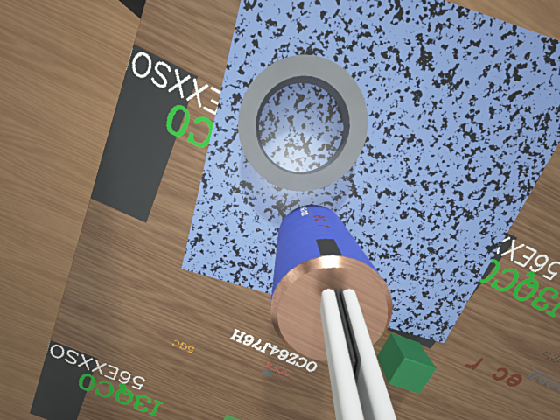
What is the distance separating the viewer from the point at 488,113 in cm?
21.6

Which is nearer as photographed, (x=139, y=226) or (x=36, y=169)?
(x=139, y=226)

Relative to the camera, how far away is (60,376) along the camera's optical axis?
30.5cm

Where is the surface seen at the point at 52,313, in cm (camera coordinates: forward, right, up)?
(106.6, -97.9, -44.5)

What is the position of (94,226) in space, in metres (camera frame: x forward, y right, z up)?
(0.254, -0.189, -0.017)

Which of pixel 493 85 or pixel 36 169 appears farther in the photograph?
pixel 36 169

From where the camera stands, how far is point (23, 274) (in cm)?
102.1

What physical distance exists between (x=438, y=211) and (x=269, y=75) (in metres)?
0.20

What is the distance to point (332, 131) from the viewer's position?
22.4cm

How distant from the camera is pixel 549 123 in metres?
0.22

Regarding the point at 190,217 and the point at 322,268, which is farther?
the point at 190,217

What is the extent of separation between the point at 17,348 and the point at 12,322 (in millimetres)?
140

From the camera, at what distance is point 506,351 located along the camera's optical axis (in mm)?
277

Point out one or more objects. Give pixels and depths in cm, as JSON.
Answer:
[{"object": "block", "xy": [405, 363], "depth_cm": 24.3}, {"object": "can", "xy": [317, 269], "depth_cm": 12.4}]

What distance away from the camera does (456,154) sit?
0.740ft

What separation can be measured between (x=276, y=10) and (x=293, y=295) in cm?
21.8

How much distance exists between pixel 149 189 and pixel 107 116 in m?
0.83

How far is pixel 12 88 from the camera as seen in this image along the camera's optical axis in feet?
2.76
